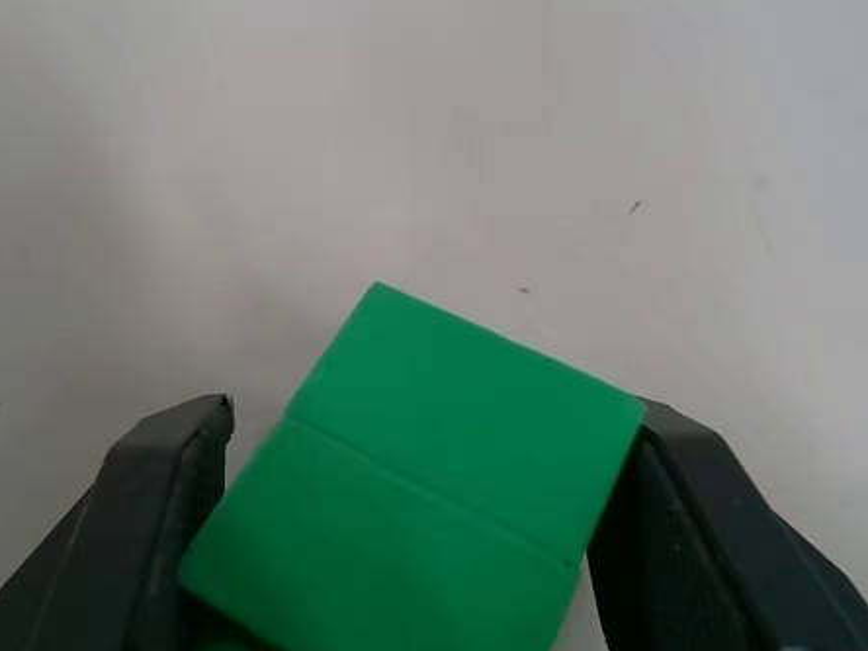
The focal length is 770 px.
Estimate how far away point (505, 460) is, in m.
0.078
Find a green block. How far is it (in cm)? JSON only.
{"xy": [397, 540], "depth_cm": 7.3}
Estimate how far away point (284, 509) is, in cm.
7.5
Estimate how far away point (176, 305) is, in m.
0.122
